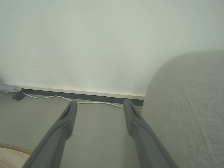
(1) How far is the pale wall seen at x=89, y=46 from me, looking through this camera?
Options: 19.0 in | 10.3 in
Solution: 19.0 in
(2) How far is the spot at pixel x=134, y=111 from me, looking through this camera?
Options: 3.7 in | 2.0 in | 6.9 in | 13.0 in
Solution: 3.7 in
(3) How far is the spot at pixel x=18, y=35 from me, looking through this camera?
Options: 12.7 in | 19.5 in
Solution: 19.5 in
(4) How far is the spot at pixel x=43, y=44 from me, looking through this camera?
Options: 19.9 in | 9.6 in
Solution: 19.9 in
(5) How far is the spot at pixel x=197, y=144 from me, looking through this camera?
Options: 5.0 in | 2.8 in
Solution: 5.0 in
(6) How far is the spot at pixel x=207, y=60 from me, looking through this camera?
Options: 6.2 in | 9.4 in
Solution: 9.4 in
